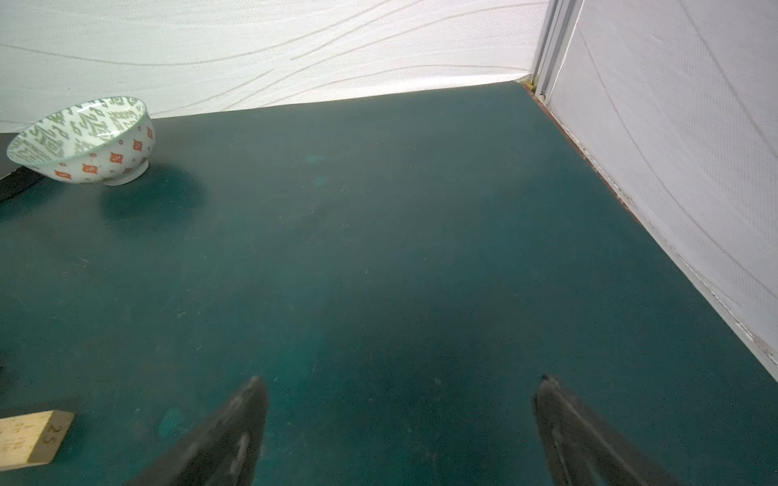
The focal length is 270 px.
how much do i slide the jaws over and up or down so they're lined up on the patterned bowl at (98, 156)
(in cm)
left 30.7, then up 3.4

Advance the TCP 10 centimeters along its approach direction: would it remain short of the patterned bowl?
yes

